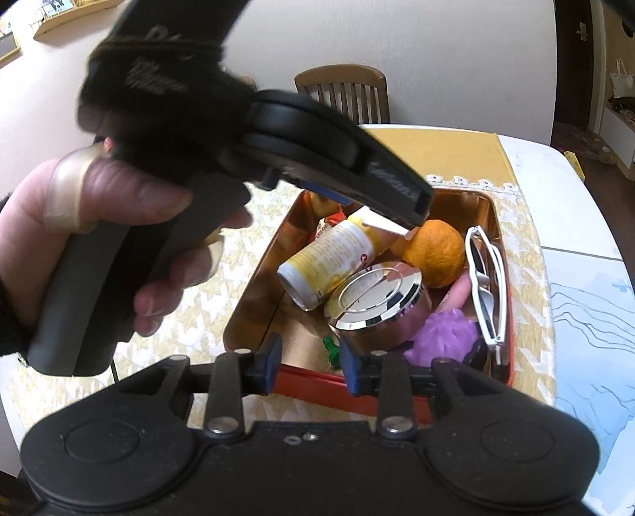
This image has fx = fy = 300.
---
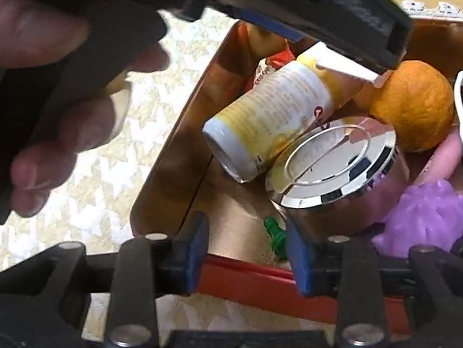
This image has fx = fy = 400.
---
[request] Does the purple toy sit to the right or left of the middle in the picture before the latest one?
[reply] Right
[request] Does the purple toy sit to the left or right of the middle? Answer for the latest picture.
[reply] Right
